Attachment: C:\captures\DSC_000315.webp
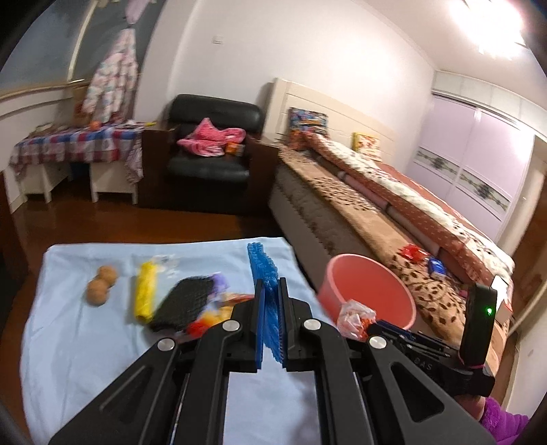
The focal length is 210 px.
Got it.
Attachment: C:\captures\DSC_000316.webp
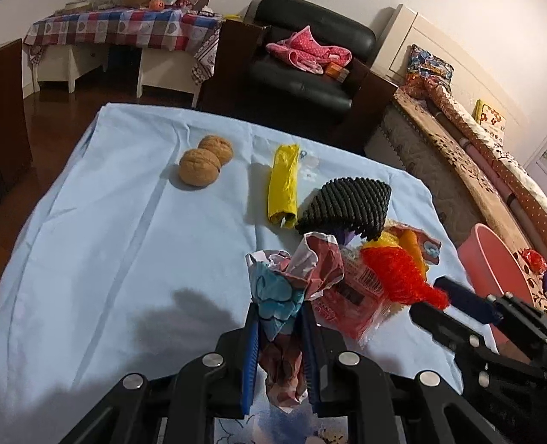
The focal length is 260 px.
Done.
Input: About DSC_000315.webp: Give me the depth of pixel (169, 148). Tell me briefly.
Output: Looks like 1.13 m.
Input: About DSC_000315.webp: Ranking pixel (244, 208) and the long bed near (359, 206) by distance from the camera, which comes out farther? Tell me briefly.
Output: Probably pixel (244, 208).
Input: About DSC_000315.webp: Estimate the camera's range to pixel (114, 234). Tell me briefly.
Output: Looks like 1.01 m.
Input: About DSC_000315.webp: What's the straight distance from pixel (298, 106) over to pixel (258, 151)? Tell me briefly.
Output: Estimated: 0.84 m.
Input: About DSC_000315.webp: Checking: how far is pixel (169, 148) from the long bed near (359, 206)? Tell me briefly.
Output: 1.13 m
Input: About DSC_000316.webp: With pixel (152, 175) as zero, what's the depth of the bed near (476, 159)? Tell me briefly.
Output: About 0.67 m further away.
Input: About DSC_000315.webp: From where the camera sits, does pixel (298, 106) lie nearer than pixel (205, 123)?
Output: No.
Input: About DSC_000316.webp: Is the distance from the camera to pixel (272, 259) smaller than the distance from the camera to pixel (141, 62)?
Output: Yes.
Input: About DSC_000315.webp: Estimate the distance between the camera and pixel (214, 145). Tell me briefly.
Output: Estimated at 1.40 m.
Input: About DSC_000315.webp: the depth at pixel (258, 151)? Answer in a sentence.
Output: Pixel (258, 151) sits about 1.29 m away.
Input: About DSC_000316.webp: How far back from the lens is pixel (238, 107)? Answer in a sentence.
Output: The depth is 1.29 m.
